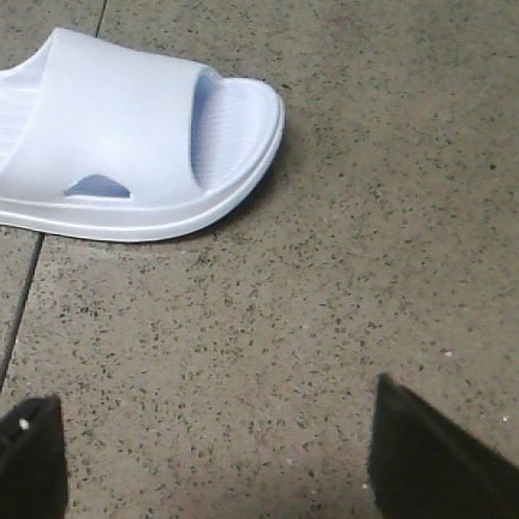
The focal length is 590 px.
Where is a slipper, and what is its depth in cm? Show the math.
Location: (100, 141)
Endpoints: (37, 229), (70, 31)
Size in pixels = √((70 − 37)² + (229 − 31)²) = 201 px
Physical size ≈ 10.0 cm
Depth = focal length × physical size / size in pixels = 590 × 10.0 / 201 = 29.4 cm
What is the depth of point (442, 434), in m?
0.092
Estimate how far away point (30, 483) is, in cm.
9.7
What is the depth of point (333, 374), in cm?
26.5
